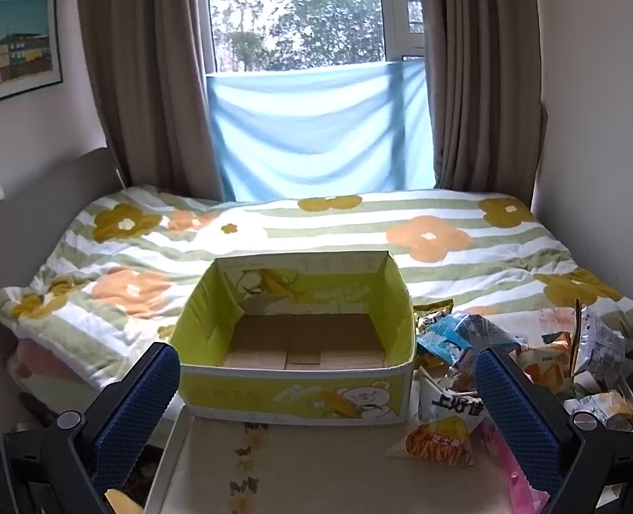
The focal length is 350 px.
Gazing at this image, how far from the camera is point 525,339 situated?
498mm

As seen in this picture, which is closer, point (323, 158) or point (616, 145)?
point (616, 145)

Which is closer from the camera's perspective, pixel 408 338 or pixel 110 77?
pixel 408 338

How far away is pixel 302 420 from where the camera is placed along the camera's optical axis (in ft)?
1.348

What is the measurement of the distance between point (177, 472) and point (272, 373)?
21.3 cm

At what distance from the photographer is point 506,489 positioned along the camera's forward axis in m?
0.301

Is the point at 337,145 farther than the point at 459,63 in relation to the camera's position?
Yes

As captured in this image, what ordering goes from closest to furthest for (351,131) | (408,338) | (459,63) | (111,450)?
(111,450) → (408,338) → (459,63) → (351,131)

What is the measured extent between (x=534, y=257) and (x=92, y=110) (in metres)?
2.066

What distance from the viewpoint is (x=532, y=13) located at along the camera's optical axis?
3.311ft

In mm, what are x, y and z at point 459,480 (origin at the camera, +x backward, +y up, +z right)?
(-330, -270, 168)

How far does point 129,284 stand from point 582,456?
3.797 ft

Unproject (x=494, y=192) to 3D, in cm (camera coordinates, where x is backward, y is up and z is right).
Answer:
(-153.3, 31.4, 87.0)

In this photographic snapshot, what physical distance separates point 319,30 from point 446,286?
130.4 centimetres

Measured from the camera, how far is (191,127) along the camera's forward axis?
4.989ft

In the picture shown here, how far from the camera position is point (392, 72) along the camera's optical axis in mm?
1465

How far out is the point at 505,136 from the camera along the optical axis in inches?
53.75

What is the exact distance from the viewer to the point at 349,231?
1.259m

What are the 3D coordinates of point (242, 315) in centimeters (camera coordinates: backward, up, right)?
(-63.7, -10.9, -13.7)

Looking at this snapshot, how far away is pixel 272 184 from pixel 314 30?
32.35 inches

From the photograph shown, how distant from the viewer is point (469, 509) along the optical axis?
0.961ft

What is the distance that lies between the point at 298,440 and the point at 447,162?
4.609 feet

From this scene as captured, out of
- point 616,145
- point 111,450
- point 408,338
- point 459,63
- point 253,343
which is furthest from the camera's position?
point 459,63
